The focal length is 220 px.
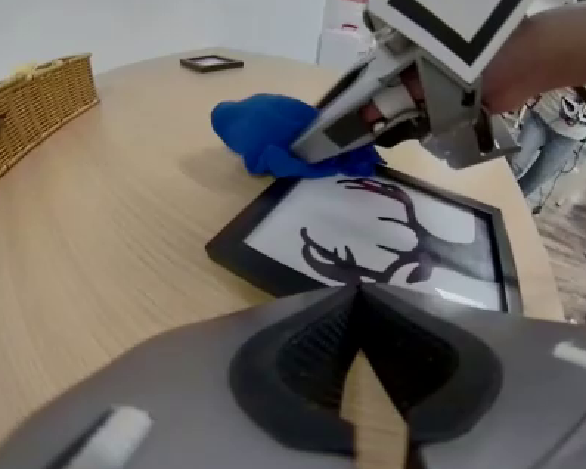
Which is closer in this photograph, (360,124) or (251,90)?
(360,124)

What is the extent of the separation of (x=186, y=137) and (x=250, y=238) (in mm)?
174

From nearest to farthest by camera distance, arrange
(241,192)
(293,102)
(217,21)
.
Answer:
1. (293,102)
2. (241,192)
3. (217,21)

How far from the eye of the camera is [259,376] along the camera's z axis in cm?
5.5

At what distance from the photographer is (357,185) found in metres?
0.185

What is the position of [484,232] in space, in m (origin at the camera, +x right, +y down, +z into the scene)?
(0.160, 0.007, 0.148)

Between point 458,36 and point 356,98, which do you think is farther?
point 356,98

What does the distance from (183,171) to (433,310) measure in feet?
0.719

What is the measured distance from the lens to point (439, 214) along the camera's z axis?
0.162m

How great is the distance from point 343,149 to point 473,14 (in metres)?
0.116

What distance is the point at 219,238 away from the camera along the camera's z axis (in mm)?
148

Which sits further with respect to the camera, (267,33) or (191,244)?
(267,33)

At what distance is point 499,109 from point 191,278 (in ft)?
0.740

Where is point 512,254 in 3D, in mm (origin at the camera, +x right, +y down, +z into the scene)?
(172, 27, 128)

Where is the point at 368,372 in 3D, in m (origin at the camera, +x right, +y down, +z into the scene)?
(0.034, 0.072, 0.106)

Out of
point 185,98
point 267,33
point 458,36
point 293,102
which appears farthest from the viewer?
point 267,33

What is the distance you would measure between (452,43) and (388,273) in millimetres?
133

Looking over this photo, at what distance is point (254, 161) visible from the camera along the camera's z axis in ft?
0.596

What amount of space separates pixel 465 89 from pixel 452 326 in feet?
0.362

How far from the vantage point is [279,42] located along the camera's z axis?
36.46 inches

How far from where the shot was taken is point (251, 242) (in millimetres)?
148

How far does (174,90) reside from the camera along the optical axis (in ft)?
1.135

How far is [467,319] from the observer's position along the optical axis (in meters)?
0.063
